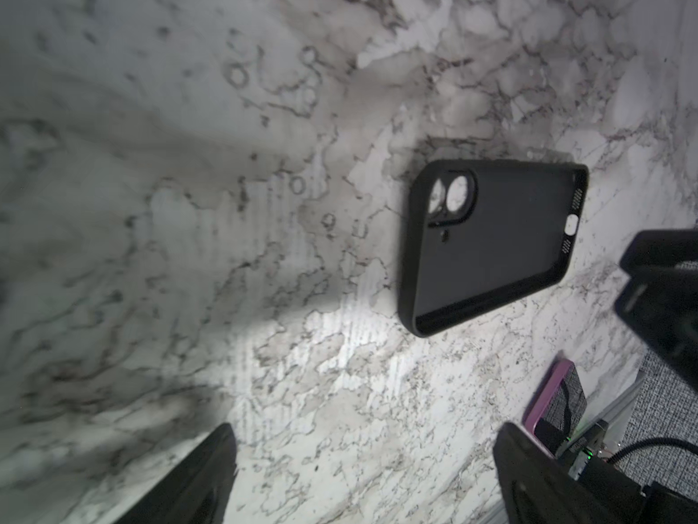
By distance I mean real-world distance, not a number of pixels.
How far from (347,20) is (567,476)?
0.127m

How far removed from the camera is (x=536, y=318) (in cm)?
21.6

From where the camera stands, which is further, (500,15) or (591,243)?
(591,243)

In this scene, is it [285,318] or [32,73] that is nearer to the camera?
[32,73]

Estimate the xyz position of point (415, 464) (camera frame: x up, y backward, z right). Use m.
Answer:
(-0.115, -0.177, 0.041)

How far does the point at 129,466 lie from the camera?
0.300ft

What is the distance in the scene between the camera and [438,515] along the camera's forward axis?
211 mm

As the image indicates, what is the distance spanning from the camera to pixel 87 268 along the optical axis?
0.248 feet

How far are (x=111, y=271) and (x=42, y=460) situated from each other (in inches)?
1.96

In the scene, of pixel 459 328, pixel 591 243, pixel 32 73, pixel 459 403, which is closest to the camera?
pixel 32 73

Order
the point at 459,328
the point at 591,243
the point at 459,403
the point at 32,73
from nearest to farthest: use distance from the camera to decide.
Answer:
the point at 32,73 → the point at 459,328 → the point at 459,403 → the point at 591,243

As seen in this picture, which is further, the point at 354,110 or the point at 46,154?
the point at 354,110

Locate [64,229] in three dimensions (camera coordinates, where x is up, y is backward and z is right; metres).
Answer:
(0.007, -0.072, -0.065)

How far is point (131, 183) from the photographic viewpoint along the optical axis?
0.076 meters

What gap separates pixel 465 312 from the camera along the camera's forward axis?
156 mm

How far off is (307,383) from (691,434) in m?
0.751

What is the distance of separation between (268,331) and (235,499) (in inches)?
2.56

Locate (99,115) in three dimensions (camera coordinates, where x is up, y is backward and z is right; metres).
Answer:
(0.030, -0.070, -0.056)

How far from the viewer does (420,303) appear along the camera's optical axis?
13.9 centimetres

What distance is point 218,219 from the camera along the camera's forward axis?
88mm

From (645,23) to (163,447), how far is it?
0.340 m

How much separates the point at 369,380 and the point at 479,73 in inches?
5.32

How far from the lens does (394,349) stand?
141 mm
